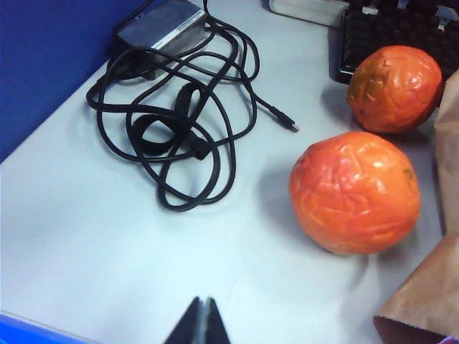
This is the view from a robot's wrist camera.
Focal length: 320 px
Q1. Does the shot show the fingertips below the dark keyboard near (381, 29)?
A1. yes

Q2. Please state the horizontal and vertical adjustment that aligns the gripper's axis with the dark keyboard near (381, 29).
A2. 17.4 centimeters to the right, 4.2 centimeters up

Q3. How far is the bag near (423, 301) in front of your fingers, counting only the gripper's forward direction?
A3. 4.5 centimeters

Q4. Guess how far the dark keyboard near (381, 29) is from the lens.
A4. 37.7 centimeters

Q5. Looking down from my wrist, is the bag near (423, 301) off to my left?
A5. no

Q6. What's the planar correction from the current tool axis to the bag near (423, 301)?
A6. 10.0 centimeters to the right, 5.2 centimeters down

